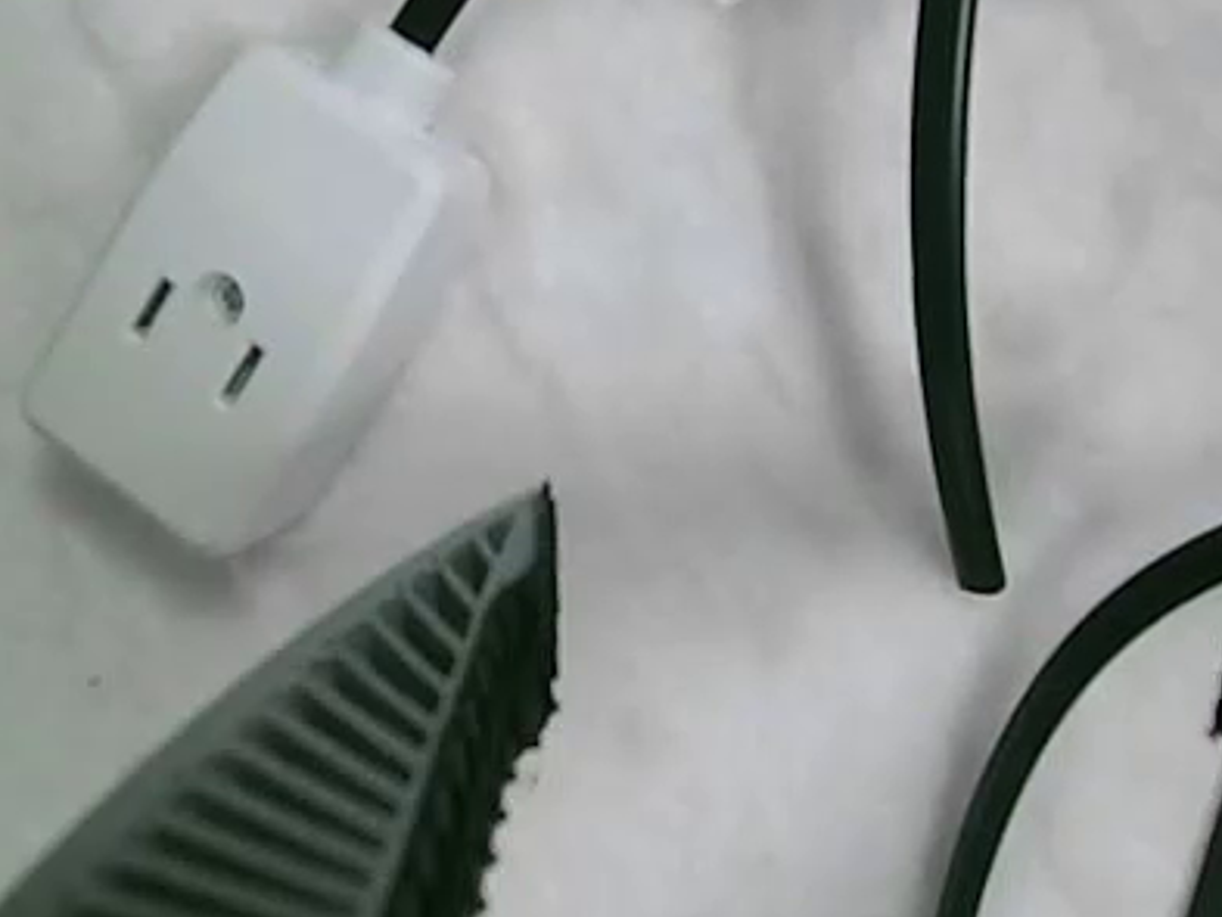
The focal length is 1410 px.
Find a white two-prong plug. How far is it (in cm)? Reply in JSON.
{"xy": [253, 309], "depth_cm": 12.7}
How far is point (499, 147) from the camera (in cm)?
14.0
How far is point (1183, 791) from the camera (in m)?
0.14
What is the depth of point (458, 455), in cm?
14.3
